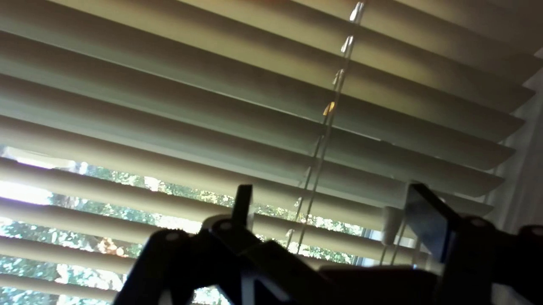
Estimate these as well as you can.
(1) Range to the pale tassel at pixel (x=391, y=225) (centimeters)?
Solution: The depth of the pale tassel at pixel (x=391, y=225) is 20.4 cm.
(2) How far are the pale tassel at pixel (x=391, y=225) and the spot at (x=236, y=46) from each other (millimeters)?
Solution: The distance separating the pale tassel at pixel (x=391, y=225) and the spot at (x=236, y=46) is roughly 148 mm.
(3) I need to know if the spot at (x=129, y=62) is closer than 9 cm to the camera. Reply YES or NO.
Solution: NO
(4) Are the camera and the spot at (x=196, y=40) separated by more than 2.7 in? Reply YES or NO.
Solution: YES
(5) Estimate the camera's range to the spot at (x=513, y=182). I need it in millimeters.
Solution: The camera sees the spot at (x=513, y=182) at a depth of 206 mm.
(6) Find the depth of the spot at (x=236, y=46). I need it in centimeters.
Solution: The z-distance from the camera to the spot at (x=236, y=46) is 17.2 cm.
